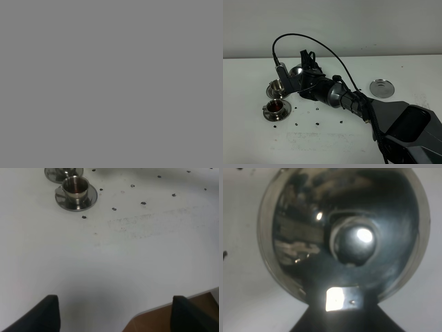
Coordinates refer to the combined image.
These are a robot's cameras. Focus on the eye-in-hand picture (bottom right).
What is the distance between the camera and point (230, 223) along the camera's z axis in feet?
0.494

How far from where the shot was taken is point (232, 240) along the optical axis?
0.157m

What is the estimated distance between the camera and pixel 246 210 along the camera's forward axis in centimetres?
15.7

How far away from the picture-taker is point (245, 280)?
18.3 centimetres

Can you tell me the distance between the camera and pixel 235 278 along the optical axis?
0.571ft

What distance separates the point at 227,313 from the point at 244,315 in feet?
0.064

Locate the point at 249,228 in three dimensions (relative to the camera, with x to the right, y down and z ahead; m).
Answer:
(-0.066, -0.017, 0.165)

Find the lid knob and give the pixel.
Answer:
[354, 241]

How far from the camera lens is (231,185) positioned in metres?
0.140

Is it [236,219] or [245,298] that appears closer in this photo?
[236,219]

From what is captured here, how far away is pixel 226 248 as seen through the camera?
0.156 metres

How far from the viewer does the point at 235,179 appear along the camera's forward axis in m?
0.141

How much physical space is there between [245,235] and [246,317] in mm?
85

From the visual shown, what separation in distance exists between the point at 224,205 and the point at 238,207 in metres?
0.011

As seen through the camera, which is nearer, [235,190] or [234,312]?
[235,190]

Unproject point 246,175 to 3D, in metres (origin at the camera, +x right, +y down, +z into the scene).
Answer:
(-0.061, -0.052, 0.146)
